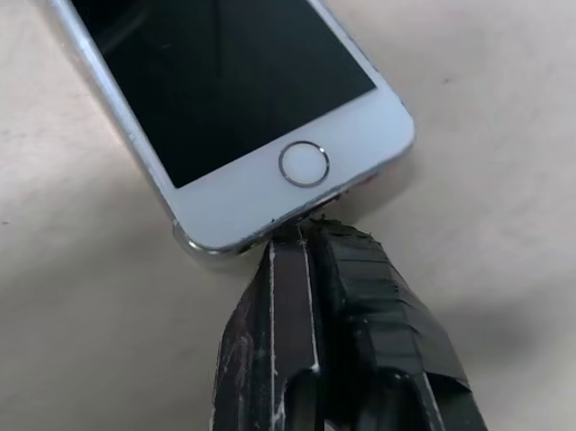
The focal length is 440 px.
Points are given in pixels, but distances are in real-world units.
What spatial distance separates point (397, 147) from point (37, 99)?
0.279 feet

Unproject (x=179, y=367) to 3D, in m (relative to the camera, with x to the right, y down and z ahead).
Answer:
(-0.022, 0.031, 0.090)

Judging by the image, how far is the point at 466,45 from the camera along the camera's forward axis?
0.123 meters

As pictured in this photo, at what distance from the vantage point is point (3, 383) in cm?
8.5

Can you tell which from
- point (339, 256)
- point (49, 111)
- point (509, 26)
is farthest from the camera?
point (509, 26)

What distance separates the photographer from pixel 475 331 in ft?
0.333

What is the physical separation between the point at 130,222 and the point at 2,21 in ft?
0.205

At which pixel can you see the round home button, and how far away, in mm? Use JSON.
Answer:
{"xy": [305, 163], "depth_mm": 93}

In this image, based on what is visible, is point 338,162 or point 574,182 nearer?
point 338,162

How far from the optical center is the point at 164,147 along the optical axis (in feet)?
0.296

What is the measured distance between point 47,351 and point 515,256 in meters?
0.107

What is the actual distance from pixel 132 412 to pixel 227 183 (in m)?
0.049

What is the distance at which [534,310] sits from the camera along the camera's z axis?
0.346 ft

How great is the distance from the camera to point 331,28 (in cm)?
10.4

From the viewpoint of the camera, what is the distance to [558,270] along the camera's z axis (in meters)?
0.109

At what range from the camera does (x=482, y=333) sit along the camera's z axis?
0.102m

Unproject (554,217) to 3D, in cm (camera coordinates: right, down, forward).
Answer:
(6.6, 0.0, 11.3)

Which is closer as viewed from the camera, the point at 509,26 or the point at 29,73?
the point at 29,73
